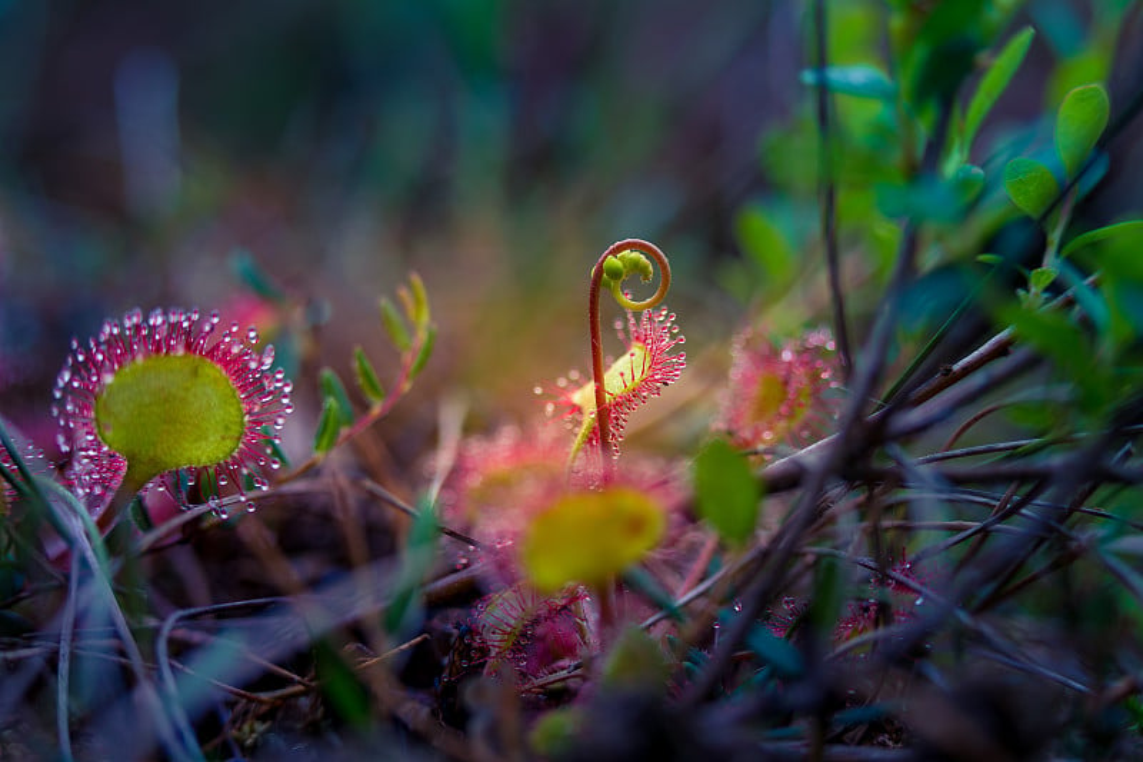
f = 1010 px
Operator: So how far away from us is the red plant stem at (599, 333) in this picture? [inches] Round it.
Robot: 3 inches
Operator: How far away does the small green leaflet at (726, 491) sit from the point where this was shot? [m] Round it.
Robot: 0.07 metres
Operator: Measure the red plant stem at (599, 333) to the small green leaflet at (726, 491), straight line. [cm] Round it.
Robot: 2 centimetres
